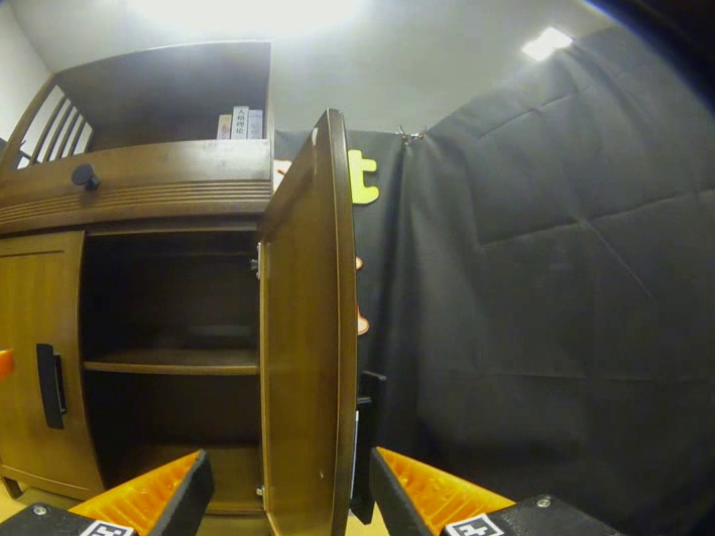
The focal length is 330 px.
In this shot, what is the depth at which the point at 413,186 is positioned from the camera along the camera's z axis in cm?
118.5

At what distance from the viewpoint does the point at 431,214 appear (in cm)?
106.1

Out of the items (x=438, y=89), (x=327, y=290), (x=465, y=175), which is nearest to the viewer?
(x=327, y=290)

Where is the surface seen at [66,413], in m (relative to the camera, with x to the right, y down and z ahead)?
(-0.429, 0.238, 0.285)

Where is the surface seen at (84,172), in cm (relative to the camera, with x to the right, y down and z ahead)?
(-39.0, -18.6, 33.6)

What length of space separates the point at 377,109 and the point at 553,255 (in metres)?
1.18

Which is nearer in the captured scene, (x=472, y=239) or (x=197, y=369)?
(x=197, y=369)

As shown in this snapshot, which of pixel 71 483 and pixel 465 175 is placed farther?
pixel 465 175

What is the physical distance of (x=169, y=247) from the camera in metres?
0.53

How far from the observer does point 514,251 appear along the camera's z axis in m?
0.77

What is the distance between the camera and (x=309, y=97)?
138.0cm

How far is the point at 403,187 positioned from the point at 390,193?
2.42 inches

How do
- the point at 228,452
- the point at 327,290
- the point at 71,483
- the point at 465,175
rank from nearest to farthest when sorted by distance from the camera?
the point at 327,290, the point at 71,483, the point at 228,452, the point at 465,175

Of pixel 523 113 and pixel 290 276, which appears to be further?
pixel 523 113

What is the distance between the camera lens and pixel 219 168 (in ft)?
1.44

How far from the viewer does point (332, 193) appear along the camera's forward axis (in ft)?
0.60

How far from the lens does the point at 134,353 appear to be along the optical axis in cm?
46.2

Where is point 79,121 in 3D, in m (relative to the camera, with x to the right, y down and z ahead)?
(-0.760, -0.550, 0.591)

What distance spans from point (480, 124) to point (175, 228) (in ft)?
3.21

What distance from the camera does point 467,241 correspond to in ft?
2.99

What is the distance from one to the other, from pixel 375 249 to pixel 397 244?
91 millimetres

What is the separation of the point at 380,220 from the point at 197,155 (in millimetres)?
855

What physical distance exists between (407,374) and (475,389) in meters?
0.30
